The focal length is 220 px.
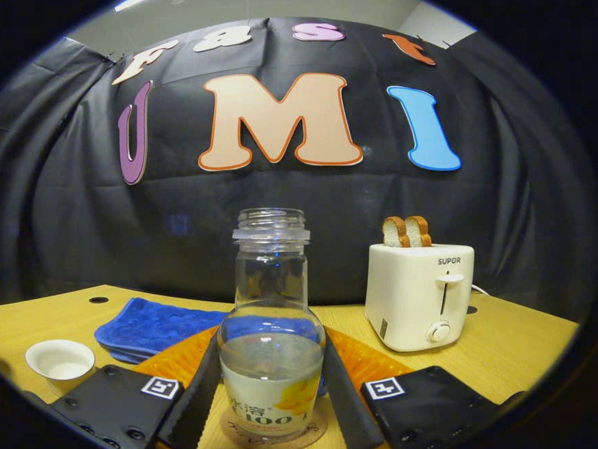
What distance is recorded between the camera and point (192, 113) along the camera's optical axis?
1.514ft

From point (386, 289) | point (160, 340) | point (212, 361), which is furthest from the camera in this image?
point (386, 289)

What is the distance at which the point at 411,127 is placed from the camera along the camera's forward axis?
456 millimetres

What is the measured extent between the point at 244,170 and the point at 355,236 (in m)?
0.296

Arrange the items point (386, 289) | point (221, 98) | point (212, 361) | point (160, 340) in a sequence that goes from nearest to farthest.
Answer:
point (212, 361), point (160, 340), point (386, 289), point (221, 98)

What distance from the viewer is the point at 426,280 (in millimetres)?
230

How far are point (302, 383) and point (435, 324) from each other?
0.754 feet

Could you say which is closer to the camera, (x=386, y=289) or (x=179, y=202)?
(x=386, y=289)

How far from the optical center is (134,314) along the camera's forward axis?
0.269m

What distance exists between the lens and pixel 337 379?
7.4cm

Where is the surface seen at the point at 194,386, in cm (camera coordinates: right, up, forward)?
(-4.0, -7.4, 5.7)

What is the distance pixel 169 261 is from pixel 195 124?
1.367 ft

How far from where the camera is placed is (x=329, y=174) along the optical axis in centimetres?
46.2

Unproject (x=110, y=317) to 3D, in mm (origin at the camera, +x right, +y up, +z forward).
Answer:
(-388, -215, 285)

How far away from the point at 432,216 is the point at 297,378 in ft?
1.630

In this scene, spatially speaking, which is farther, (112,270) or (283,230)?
(112,270)

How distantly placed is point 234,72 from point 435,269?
0.679m

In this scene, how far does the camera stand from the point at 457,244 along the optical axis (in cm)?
44.4

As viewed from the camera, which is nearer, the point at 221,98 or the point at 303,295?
the point at 303,295

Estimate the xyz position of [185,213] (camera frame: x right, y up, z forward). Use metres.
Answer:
(-0.277, 0.033, 0.483)

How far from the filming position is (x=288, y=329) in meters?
0.096

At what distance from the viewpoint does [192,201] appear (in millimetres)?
480

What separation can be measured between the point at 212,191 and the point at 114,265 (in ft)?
1.520
